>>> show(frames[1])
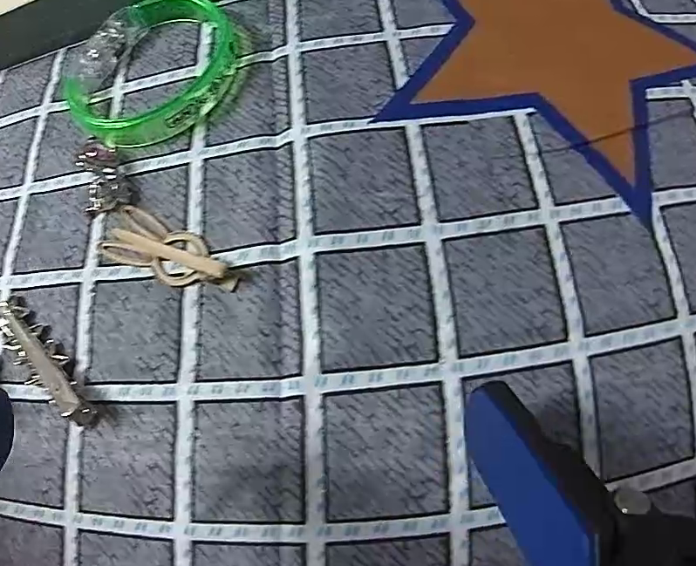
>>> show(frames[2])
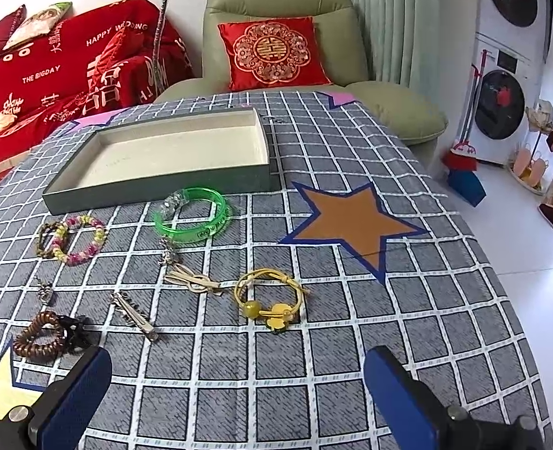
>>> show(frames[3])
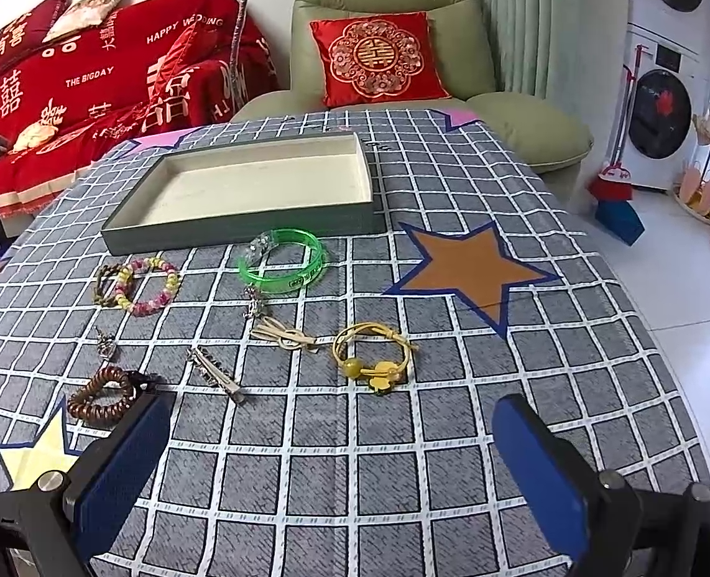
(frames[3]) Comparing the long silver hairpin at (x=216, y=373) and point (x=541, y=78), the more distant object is point (x=541, y=78).
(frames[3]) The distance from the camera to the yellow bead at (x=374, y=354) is twenty-six centimetres.
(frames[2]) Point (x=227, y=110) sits forty-eight centimetres from the camera.
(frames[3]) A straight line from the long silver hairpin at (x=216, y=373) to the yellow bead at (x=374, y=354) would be eleven centimetres long.
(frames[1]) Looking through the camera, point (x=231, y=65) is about nineteen centimetres away.
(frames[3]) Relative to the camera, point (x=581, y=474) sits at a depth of seven centimetres.
